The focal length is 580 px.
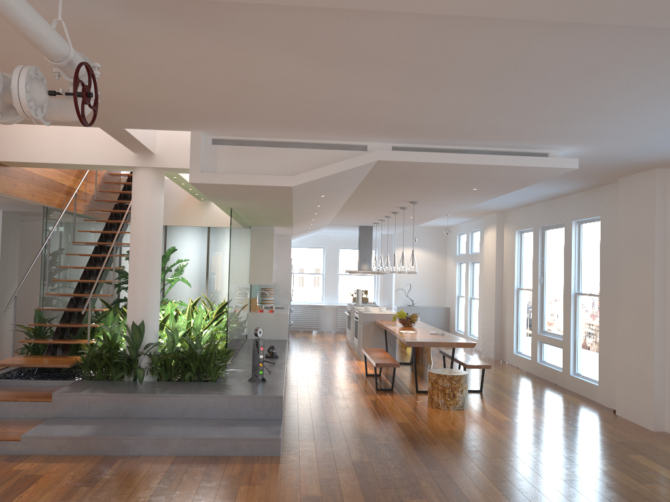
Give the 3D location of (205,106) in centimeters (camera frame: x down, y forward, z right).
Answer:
(-104, 416, -93)

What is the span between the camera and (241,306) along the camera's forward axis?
8.58 m

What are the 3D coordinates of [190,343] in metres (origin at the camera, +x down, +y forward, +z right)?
(0.97, 6.08, -1.51)

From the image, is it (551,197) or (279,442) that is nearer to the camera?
(279,442)

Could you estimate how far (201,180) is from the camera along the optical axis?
4935mm

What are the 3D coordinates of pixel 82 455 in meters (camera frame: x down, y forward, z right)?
(1.66, 4.71, -2.05)

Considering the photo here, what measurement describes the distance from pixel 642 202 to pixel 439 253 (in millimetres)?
8429

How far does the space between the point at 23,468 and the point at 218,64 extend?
3.36 metres

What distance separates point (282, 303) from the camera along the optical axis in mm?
12237

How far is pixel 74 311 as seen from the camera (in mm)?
6828

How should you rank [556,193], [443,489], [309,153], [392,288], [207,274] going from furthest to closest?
1. [392,288]
2. [207,274]
3. [556,193]
4. [309,153]
5. [443,489]

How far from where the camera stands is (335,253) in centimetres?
1496

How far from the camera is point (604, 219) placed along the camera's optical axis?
721 cm

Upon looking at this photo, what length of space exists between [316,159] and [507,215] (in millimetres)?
6312

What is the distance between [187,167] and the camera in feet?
19.8

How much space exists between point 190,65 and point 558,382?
7077 mm

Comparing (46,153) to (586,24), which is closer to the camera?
(586,24)

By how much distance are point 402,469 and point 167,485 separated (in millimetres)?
1784

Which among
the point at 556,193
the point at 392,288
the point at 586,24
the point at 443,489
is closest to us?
the point at 586,24

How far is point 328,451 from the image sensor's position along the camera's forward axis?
4.96 m

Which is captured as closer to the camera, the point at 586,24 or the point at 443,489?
the point at 586,24

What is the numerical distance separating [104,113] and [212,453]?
9.33 ft

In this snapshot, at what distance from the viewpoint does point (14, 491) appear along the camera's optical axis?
3919 millimetres
